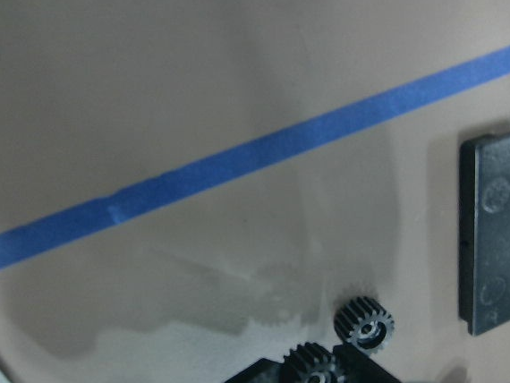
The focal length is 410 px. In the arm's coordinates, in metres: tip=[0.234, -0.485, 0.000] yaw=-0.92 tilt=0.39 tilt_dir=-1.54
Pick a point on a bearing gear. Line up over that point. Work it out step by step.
Bearing gear: pixel (314, 382)
Going straight down, the gripper lands at: (298, 351)
Offset right in the image ≈ -0.008 m (as if seen from straight overhead; perspective puts the point's pixel right of the landing spot)
Offset up in the image ≈ 0.013 m (as if seen from straight overhead; perspective puts the point's pixel below the landing spot)
Image right, in the arm's axes = (cos(yaw), sin(yaw)) = (cos(-0.92), sin(-0.92)) = (0.606, -0.796)
Image up, in the arm's axes = (-sin(yaw), cos(yaw)) = (0.796, 0.606)
Move = offset right × image right + offset up × image up = -0.008 × (0.606, -0.796) + 0.013 × (0.796, 0.606) = (0.005, 0.014) m
New position = tip + move = (0.234, -0.485) + (0.005, 0.014) = (0.239, -0.471) m
Distance to move = √(0.005² + 0.014²) = 0.015 m
Lined up before the move (within 0.02 m)? 0.015 < 0.02, so yes
